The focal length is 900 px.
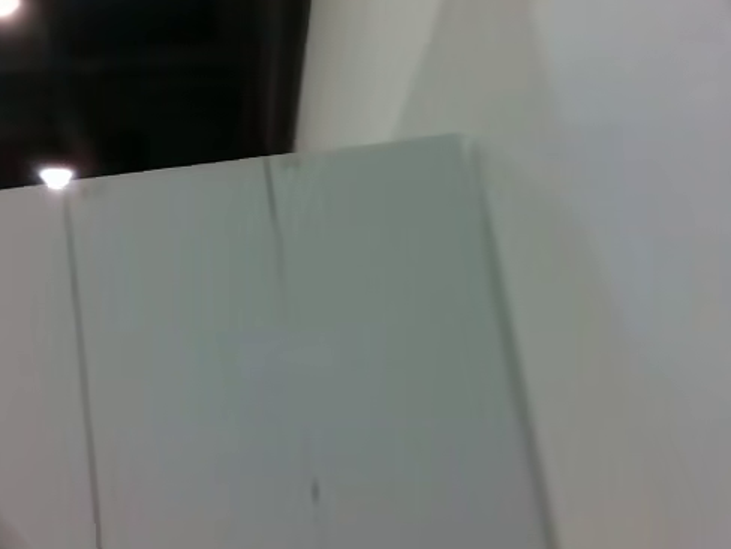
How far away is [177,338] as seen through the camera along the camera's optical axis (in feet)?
4.73

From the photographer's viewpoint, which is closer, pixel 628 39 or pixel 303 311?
pixel 628 39

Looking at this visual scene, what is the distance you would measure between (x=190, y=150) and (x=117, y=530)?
3003mm

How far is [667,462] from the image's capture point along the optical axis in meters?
1.00

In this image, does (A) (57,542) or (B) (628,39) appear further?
(A) (57,542)

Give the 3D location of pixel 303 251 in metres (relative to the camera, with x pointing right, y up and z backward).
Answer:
(-0.103, 0.039, -1.498)

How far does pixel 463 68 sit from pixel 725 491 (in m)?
0.86

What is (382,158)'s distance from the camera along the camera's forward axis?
155.8cm

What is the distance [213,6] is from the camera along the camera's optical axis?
3.58 metres

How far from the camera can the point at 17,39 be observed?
145.64 inches

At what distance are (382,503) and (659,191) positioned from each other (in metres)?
0.66

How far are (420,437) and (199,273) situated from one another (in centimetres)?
44.4

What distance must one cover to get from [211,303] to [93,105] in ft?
9.17

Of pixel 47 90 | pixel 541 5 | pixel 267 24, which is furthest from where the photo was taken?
pixel 47 90

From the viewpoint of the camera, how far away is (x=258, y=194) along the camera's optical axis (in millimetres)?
1524

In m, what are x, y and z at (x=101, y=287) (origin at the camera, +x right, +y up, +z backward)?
(-0.428, -0.021, -1.461)

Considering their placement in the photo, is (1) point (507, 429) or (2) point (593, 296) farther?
(1) point (507, 429)

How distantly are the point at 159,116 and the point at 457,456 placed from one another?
300.4 cm

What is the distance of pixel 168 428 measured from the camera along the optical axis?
1397 millimetres

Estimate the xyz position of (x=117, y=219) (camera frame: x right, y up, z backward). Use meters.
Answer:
(-0.409, 0.090, -1.497)

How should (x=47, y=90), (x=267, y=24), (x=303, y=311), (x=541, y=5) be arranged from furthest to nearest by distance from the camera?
(x=47, y=90) → (x=267, y=24) → (x=303, y=311) → (x=541, y=5)

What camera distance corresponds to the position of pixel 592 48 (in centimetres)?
107.4

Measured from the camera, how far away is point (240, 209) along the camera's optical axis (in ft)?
4.97
